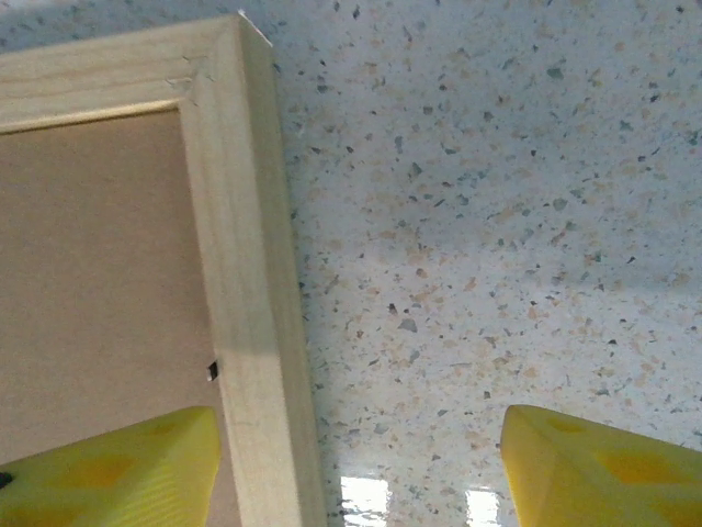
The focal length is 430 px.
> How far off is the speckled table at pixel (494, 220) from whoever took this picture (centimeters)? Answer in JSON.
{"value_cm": 12.2}
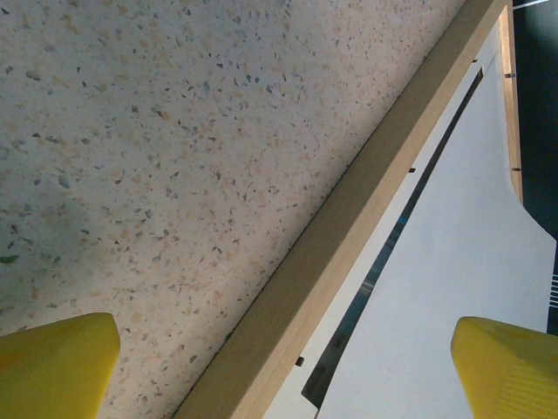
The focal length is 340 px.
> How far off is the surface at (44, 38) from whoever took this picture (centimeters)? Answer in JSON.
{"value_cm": 9.4}
